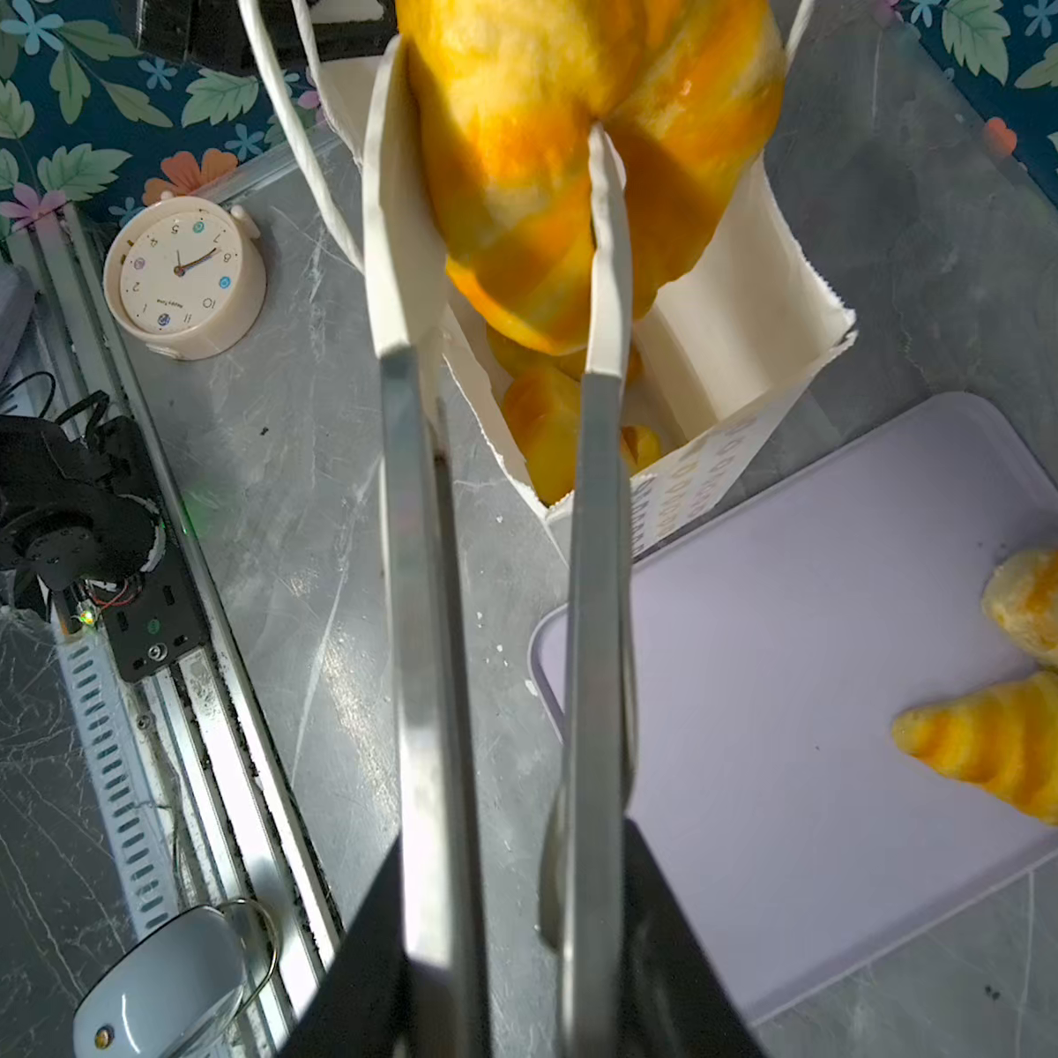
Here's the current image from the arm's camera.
1. Which side of the cream clock do I nudge, right or left, so it ends up farther from the middle of the image?
right
2. If the photo is flipped horizontally, on which side of the cream clock would the croissant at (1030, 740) appear: right or left?
left
3. If you counted objects on each side of the photo's vertical midline, which side's count, left or right, would leave out the croissant?
left
4. Scanning the photo from top to bottom, do you reach the croissant before the cream clock?
no
